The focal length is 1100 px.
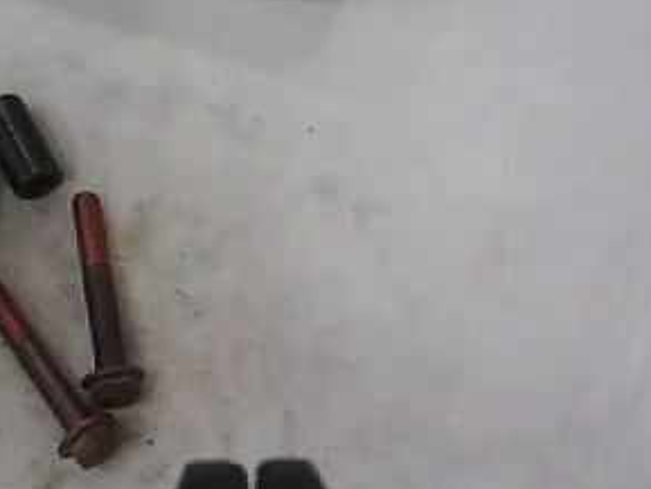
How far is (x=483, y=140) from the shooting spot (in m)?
0.370

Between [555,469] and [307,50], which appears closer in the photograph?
[555,469]

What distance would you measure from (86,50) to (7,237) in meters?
0.073

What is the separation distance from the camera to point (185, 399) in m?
0.357

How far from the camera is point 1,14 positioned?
399 millimetres

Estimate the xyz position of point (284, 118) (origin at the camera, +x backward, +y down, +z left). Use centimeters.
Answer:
(-37.9, -4.3, 1.4)

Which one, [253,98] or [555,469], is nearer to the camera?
[555,469]

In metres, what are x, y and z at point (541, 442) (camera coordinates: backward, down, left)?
(-0.343, 0.060, -0.066)

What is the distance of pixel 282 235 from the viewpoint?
0.368 m

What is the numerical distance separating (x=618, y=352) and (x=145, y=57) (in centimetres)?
18.8

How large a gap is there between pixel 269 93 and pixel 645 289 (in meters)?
0.139

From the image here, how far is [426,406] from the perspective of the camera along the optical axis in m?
0.349

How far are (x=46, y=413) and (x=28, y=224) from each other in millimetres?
66

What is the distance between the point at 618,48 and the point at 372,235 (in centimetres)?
10.2

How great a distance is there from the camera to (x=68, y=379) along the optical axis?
36.2 centimetres

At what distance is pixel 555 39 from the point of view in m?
0.377

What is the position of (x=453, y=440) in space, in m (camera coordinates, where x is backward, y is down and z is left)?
(-0.346, 0.061, -0.039)

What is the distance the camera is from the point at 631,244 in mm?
356

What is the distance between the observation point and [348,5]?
15.24 inches

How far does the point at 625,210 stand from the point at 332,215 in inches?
3.66
